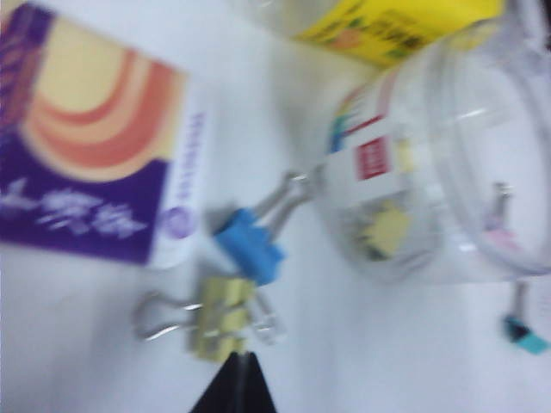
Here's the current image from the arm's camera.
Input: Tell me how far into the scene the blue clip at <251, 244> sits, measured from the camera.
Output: 136 millimeters.
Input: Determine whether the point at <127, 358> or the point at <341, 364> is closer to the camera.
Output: The point at <127, 358>.
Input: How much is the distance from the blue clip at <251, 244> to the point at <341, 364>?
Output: 67 millimeters.
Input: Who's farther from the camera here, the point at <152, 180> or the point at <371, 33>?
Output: The point at <371, 33>.
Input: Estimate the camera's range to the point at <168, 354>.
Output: 122 millimeters.
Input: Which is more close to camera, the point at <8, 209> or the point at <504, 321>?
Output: The point at <8, 209>.
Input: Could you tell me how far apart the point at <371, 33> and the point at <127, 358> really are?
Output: 154 millimeters.
